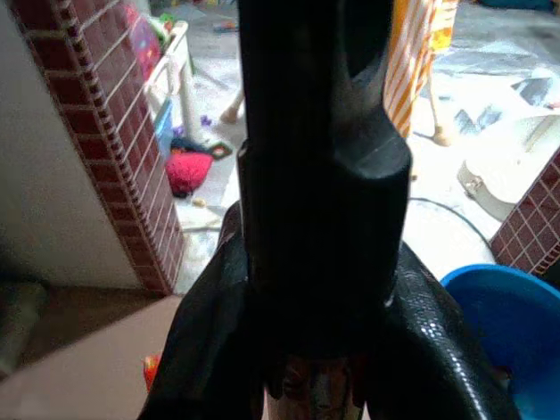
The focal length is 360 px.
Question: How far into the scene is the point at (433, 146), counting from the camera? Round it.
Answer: roughly 1.29 metres

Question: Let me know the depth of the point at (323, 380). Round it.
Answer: roughly 0.07 metres

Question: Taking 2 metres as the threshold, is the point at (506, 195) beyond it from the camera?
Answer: no

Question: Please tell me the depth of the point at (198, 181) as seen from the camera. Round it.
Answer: roughly 1.12 metres

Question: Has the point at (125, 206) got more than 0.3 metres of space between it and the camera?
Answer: yes

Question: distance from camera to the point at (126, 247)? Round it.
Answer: roughly 0.75 metres

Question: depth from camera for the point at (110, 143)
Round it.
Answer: roughly 0.55 metres

